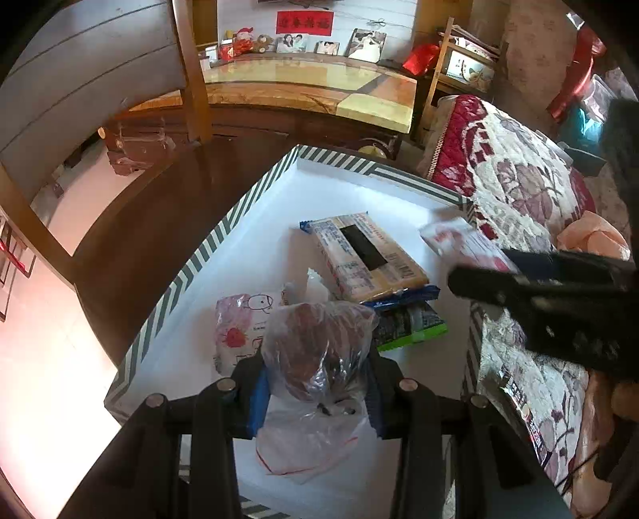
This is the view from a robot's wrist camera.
### How far away does the point at (344, 270) sit from the point where this was shot? Report lengths in m. Format: JSON
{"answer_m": 0.164}

### whether the point at (505, 214) is farther from the viewer than the tan biscuit pack at pixel (367, 256)
Format: JSON
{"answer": true}

### How far is the point at (348, 67) from where the picture was taken? Report lengths in m. Format: JSON
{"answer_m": 0.810}

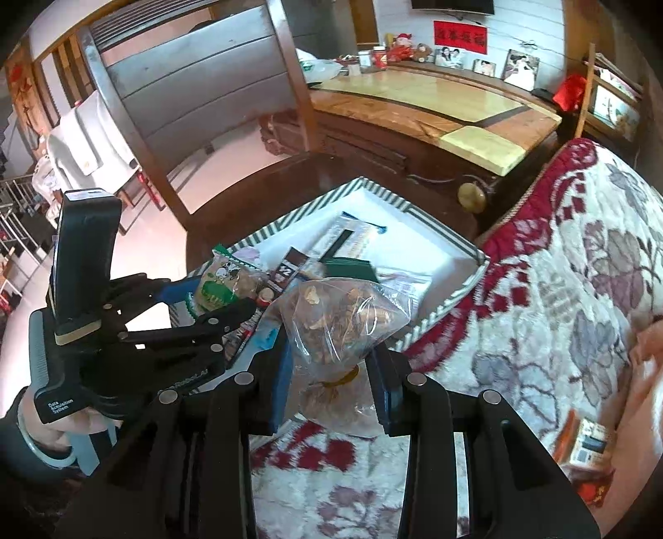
### How far away does the box at pixel (409, 247) sit from the point where this was shot? Report lengths in m. Format: JSON
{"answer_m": 0.307}

### whether the point at (542, 229) is farther from the viewer than the point at (233, 173)
Format: JSON
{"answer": false}

### How far is the point at (339, 465) from where the picture was taken? Report lengths in m. Format: JSON
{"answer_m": 0.186}

